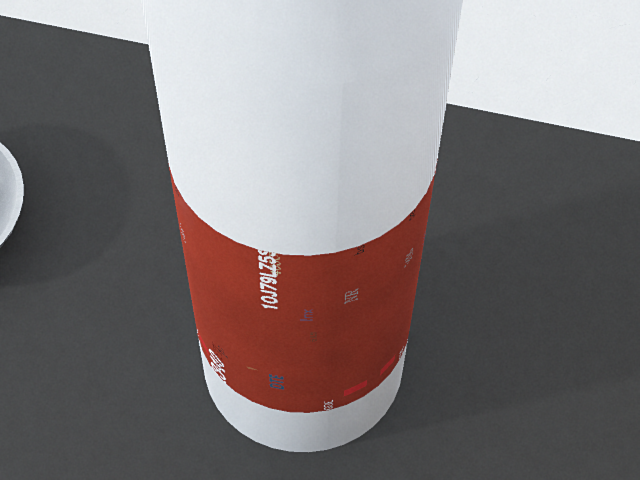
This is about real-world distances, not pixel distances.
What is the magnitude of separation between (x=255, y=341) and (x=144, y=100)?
220 mm

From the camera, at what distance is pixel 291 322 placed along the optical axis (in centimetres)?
37.5

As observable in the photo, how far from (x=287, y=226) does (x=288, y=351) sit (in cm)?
7.9

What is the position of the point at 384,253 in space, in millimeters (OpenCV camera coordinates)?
(21, 4, 355)

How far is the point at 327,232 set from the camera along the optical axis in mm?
330

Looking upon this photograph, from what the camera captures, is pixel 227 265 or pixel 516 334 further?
pixel 516 334

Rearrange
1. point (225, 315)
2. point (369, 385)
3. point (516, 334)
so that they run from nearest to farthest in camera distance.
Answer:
point (225, 315)
point (369, 385)
point (516, 334)

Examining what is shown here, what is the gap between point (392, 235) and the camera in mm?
349

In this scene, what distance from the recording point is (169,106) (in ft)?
1.025

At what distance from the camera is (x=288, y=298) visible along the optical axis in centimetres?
36.2

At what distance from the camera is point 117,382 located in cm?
48.6

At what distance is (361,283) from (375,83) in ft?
0.322

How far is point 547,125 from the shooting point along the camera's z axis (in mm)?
567

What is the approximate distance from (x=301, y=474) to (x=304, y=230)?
16.9cm

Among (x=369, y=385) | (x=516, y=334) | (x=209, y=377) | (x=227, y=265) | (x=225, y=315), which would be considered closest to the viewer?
(x=227, y=265)

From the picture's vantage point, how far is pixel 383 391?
0.454 metres

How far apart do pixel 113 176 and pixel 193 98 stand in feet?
0.857

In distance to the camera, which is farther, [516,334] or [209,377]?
[516,334]

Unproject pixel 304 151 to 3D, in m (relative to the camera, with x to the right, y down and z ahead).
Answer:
(-0.004, -0.024, 0.297)

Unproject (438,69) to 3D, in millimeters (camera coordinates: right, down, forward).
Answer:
(32, -46, 299)

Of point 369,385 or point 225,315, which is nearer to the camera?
point 225,315

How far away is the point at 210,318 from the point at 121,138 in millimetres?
185

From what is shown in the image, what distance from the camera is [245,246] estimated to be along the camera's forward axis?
0.342 m
